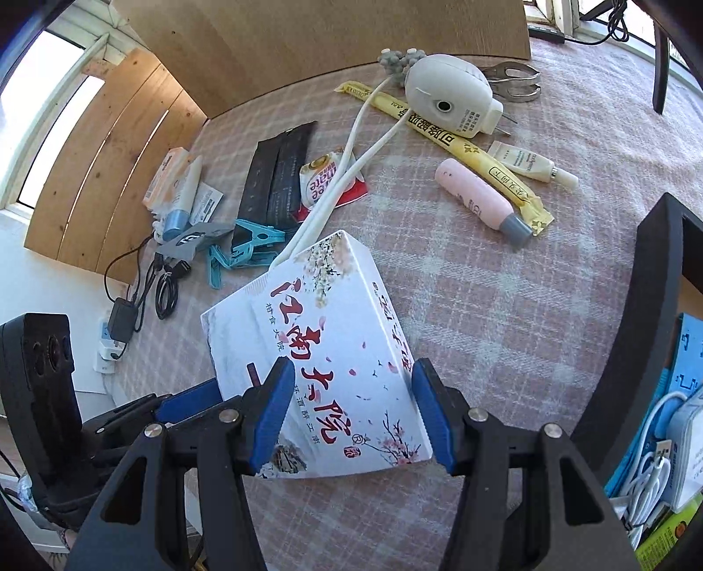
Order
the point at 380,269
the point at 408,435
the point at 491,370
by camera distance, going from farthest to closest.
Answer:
the point at 380,269, the point at 491,370, the point at 408,435

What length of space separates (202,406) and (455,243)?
0.662 ft

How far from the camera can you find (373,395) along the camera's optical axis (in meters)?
0.118

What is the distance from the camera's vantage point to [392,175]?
18.5 centimetres

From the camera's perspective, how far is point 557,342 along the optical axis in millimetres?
115

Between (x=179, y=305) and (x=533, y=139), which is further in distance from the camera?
(x=179, y=305)

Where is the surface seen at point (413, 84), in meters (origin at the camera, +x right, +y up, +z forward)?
(0.041, 0.141, 0.139)

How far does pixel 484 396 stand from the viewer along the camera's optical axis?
12.8 cm

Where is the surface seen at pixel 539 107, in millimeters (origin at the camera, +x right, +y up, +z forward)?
(153, 152, 140)

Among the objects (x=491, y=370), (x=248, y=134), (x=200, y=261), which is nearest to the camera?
(x=491, y=370)

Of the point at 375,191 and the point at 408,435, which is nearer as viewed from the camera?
the point at 408,435

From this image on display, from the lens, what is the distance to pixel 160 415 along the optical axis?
0.136 m

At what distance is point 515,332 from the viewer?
0.422 feet

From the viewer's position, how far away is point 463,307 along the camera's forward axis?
145 mm

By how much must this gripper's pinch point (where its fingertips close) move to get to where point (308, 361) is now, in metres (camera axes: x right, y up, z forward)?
(-0.023, 0.002, 0.002)

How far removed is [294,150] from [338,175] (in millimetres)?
67

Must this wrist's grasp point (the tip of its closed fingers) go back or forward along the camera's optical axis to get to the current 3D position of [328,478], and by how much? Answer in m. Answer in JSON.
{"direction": "forward", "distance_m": 0.025}

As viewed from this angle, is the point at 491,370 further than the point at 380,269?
No

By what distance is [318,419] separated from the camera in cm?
12.6

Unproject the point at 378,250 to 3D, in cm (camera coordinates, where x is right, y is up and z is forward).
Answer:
(1.7, 2.8, 17.6)

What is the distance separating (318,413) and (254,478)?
130 millimetres

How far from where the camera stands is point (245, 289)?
15.4 cm

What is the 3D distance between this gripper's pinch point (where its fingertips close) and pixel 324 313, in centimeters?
3.0

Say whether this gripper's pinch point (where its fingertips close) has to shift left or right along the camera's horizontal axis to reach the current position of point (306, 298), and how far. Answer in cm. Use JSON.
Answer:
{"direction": "left", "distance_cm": 2.4}

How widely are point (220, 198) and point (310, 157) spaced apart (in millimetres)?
125

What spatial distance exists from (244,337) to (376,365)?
0.082 m

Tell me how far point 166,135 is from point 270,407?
55.1 cm
